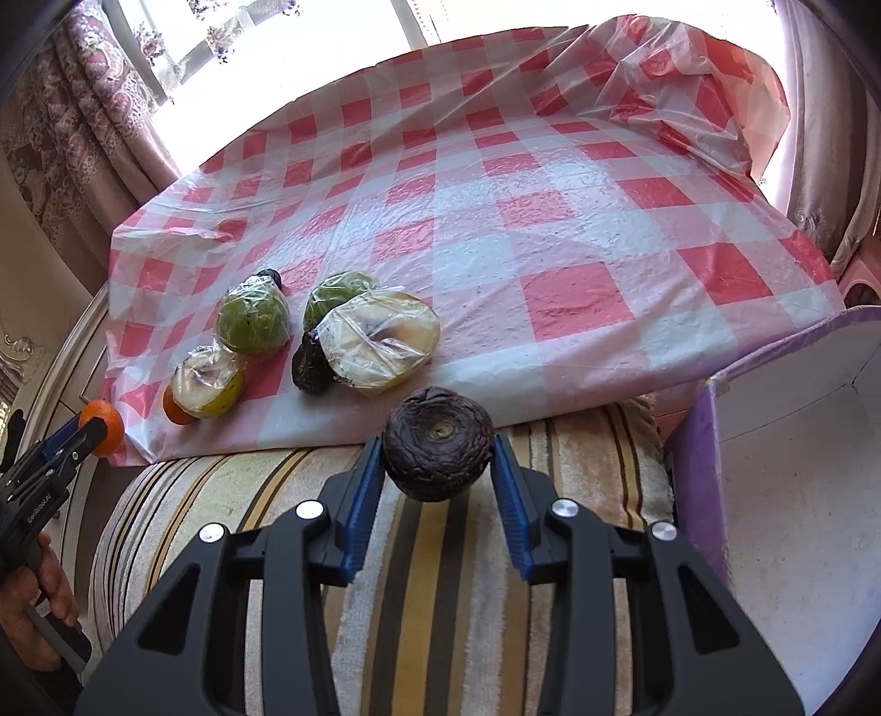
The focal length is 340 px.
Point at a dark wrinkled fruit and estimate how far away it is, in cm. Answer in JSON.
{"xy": [438, 444], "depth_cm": 11.2}
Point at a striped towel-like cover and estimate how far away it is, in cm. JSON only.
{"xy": [441, 551], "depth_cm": 11.2}
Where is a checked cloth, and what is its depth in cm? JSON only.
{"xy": [496, 220], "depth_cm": 25.2}
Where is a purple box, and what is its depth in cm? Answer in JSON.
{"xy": [700, 457], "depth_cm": 11.3}
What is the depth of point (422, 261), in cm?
24.6
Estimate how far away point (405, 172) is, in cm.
39.1
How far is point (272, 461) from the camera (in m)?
0.172
